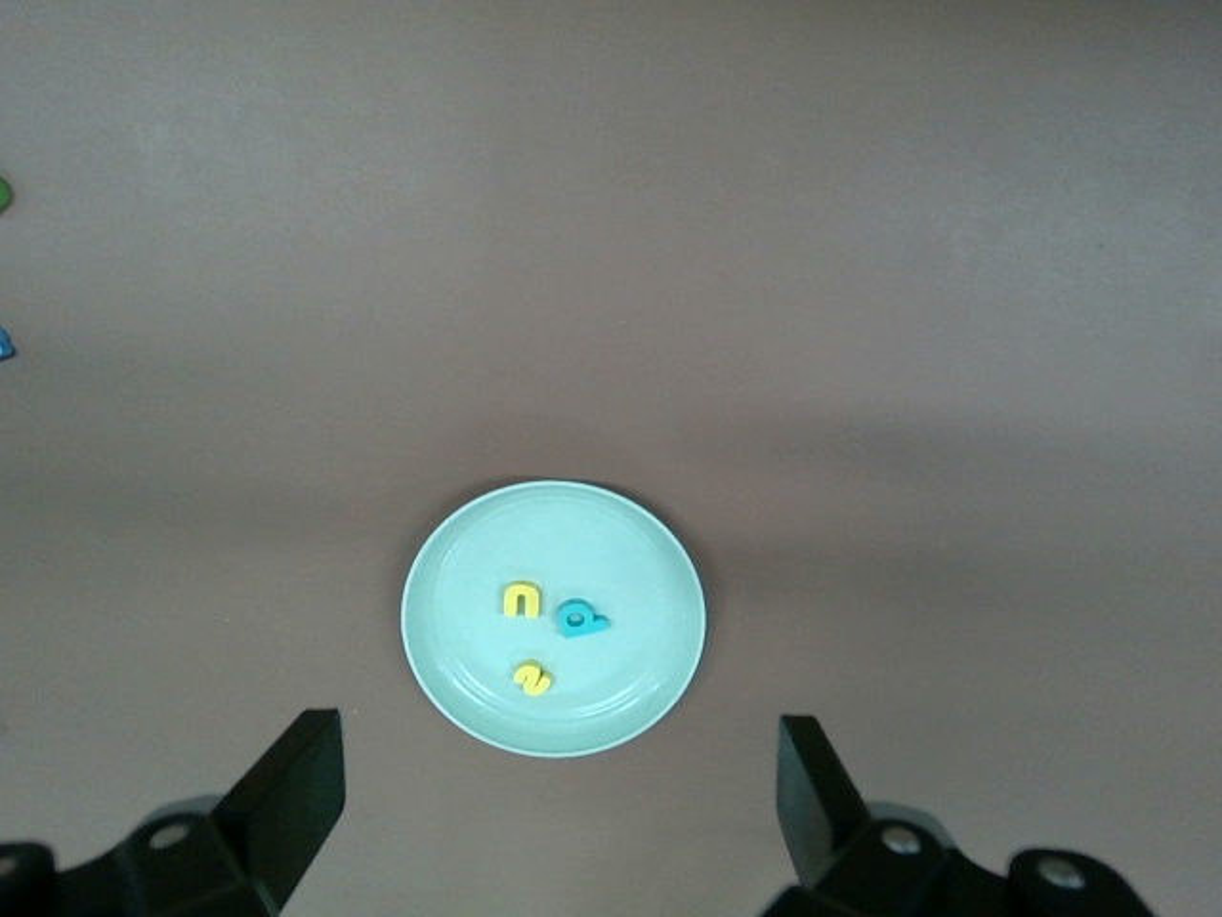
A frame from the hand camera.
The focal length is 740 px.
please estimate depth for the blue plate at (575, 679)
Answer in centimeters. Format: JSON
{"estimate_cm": 51.4}
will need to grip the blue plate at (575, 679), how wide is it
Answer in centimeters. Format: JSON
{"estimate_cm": 19.7}
